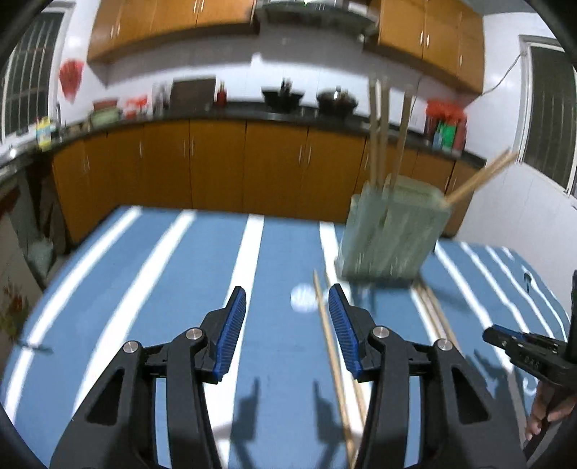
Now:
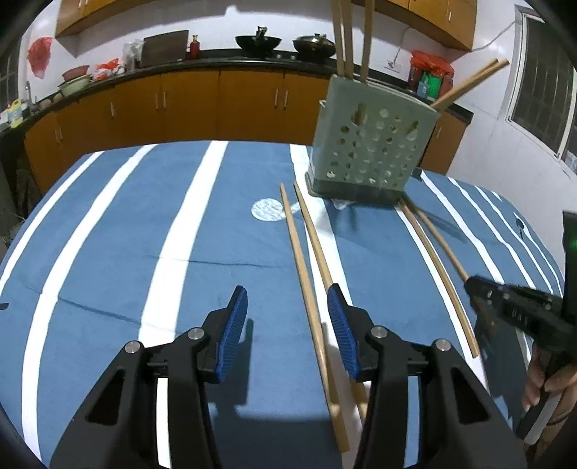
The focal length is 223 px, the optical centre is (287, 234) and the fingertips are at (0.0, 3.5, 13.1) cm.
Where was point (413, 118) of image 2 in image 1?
[429, 216]
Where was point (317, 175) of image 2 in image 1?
[346, 269]
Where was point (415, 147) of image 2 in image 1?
[430, 236]
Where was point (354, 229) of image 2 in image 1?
[374, 314]
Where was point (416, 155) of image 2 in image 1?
[430, 243]
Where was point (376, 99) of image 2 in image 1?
[400, 209]
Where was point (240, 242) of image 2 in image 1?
[282, 330]
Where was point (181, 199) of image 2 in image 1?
[228, 280]
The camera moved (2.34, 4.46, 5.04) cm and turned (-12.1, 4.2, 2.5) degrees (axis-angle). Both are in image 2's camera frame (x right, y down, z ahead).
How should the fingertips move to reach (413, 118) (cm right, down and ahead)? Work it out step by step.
Same point in image 1: (429, 216)
Lens distortion: too large to triangulate
Depth ≈ 18.8 cm
Right of the camera ≈ 13.5 cm
Down from the camera ≈ -12.4 cm
From the fingertips = (right, down, depth) - fingertips = (13.5, -12.4, 18.8) - (0.0, 3.5, 13.1) = (13.5, -15.9, 5.7) cm
Would the fingertips close on that exact spot? no
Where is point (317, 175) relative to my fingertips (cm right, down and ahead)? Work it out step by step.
Same point in image 1: (346, 269)
Lens distortion: small
Without the rotation = (346, 269) rotated by (12.1, -4.2, -2.5) degrees = (329, 219)
Parallax in y = 219 - 175 = 44 px
Pixels from centre = 219 - 234 = -15 px
Depth = (focal length · move down - pixels from centre · move ahead) / parallax = (223 · 4.46 - (-15) · 5.04) / 44 = (994.58 - (-75.6)) / 44 = 1070.18 / 44 = 24.3 cm
Right of the camera ≈ 3.4 cm
Down from the camera ≈ -6.6 cm
From the fingertips = (right, down, depth) - fingertips = (3.4, -6.6, 24.3) - (0.0, 3.5, 13.1) = (3.4, -10.1, 11.2) cm
Would the fingertips close on that exact spot? no
